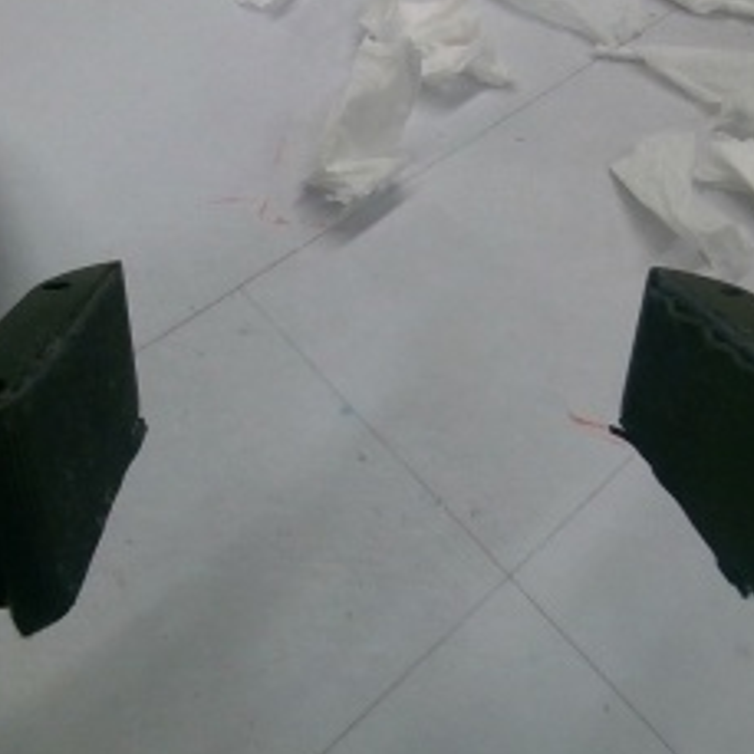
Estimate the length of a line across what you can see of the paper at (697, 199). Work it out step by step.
True size ≈ 4.3 cm
Opposite edges: (641, 143), (750, 253)
Size in the image = √((750 - 641)² + (253 - 143)²) = 155 px
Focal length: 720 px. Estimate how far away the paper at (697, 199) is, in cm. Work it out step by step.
Distance from the camera = focal length · true size / size in the image = 720 · 4.3 / 155 = 20.0 cm
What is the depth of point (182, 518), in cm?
15.0
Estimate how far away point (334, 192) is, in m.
0.19
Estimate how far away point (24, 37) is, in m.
0.22
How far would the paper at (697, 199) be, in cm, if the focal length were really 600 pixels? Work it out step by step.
Distance from the camera = focal length · true size / size in the image = 600 · 4.3 / 155 = 16.6 cm
